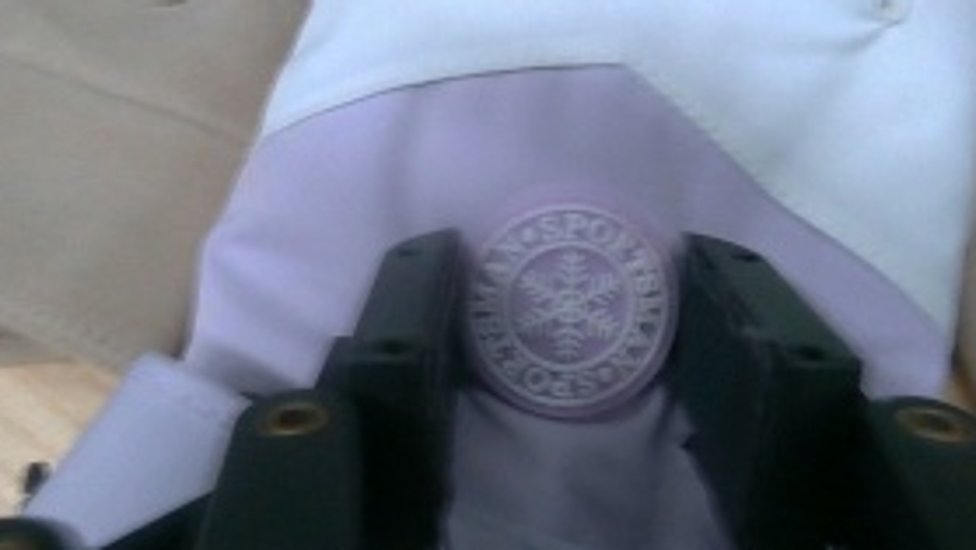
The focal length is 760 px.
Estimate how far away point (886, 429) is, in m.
0.066
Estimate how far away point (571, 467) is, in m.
0.096
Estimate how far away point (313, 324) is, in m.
0.099
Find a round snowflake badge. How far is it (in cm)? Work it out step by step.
Pixel: (568, 306)
Edge pixels: (570, 208), (570, 415)
Apparent size = 415 - 208 = 207 px
Physical size ≈ 2.6 cm
Distance from the camera = focal length · physical size / apparent size = 760 · 2.6 / 207 = 9.5 cm
